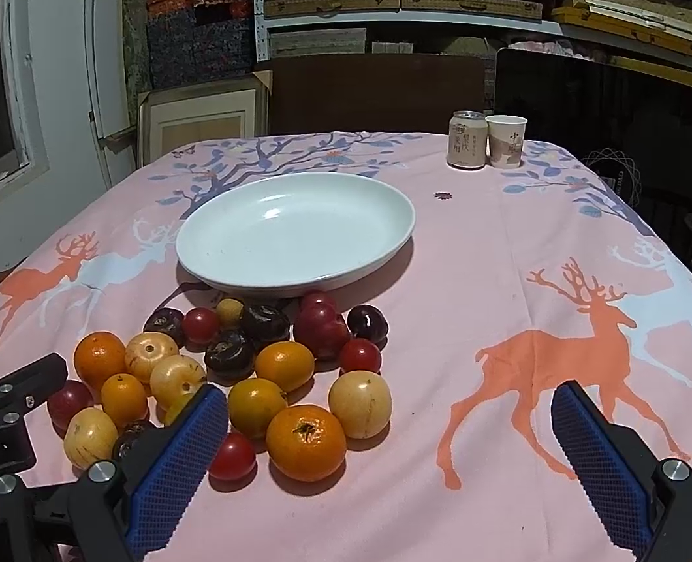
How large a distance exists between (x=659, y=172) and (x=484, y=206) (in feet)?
4.344

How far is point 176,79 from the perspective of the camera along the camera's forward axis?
157.6cm

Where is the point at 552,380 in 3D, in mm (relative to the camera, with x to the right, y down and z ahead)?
(147, 73, 256)

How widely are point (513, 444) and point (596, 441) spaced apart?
0.535 ft

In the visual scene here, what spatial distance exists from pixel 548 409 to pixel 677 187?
5.398 feet

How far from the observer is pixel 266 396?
0.232m

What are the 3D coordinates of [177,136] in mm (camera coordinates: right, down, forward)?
(-733, -605, 1538)

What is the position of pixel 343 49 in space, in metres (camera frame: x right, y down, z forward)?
(-0.033, -0.901, 1.386)

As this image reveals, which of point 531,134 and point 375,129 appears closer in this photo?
point 531,134

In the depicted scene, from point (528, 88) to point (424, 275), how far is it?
1.200 metres

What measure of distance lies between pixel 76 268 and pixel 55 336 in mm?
143

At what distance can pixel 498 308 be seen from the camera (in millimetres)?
324

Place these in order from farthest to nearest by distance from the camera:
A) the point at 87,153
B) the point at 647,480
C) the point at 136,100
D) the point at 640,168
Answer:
the point at 136,100
the point at 87,153
the point at 640,168
the point at 647,480

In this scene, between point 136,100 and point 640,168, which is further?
point 136,100

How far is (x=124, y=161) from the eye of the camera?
5.232 feet

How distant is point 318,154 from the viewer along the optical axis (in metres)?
0.710

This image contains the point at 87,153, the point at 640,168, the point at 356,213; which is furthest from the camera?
the point at 87,153

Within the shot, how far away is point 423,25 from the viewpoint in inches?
51.94

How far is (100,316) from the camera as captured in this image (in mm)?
343

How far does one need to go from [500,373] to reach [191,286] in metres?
0.296

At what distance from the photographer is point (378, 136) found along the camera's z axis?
0.780 meters

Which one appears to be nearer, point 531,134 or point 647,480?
point 647,480

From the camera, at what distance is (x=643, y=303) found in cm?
30.6
